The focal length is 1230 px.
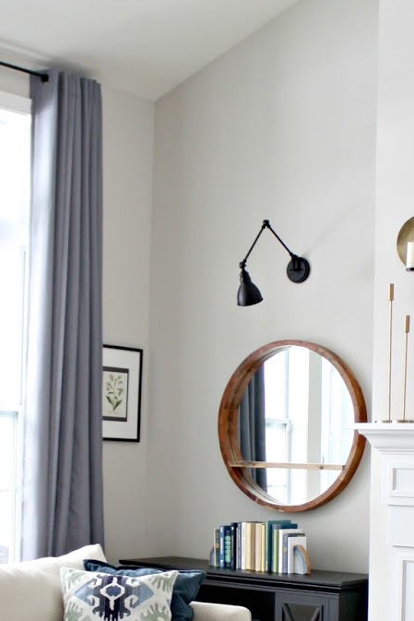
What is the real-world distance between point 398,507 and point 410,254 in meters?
0.99

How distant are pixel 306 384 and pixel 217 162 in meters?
1.27

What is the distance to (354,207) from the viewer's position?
5.59 meters

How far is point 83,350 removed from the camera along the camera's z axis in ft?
19.0

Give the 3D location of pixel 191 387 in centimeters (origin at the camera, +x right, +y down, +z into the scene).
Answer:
(-8, 39, 619)

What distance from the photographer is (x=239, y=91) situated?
6.19 metres

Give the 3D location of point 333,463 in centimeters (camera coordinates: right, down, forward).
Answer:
(57, 69, 551)

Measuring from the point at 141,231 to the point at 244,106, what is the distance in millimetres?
828

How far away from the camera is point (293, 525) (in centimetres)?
545

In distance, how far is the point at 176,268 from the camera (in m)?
6.31

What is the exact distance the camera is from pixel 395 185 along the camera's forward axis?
5008mm

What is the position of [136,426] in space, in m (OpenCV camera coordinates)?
(-0.36, 0.59, 6.26)

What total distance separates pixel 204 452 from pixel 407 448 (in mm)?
1551

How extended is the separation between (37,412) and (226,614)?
156 centimetres

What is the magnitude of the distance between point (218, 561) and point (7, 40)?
254 cm

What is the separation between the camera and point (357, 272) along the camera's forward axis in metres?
5.53

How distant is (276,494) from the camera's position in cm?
575

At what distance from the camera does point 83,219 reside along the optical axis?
5864mm
